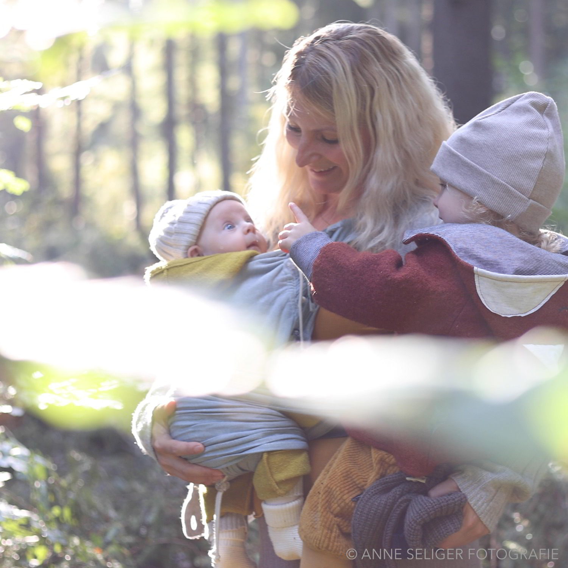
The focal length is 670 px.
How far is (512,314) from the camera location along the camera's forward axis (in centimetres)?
172

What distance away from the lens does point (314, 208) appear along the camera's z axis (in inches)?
102

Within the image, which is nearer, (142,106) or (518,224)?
(518,224)

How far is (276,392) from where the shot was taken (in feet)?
7.03

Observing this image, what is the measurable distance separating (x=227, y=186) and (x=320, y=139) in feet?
54.9

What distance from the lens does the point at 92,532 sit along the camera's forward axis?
4371 millimetres

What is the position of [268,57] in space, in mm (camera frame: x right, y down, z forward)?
(-620, -9145, 27156)

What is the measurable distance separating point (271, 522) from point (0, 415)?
7.91 ft

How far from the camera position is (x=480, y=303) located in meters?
1.73

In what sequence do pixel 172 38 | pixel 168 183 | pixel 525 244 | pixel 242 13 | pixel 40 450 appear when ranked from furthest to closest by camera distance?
pixel 168 183, pixel 40 450, pixel 525 244, pixel 172 38, pixel 242 13

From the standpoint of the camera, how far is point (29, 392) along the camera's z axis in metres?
2.25

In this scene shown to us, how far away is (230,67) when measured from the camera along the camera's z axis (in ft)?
93.5

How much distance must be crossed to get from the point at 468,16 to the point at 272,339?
177 inches

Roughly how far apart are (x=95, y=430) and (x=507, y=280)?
231 inches

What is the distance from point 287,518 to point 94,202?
29407 mm

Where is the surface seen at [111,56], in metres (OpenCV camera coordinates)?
(-0.30, -0.40, 1.19)

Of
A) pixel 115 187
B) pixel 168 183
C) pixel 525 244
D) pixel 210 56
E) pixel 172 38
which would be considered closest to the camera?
pixel 172 38

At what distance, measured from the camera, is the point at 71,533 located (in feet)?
13.9

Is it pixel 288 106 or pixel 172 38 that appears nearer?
pixel 172 38

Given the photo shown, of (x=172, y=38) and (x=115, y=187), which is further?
(x=115, y=187)

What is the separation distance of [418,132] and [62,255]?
1053 cm

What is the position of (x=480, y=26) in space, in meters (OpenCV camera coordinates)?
(1.66, -2.18, 5.67)

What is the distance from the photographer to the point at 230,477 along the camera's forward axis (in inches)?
85.4
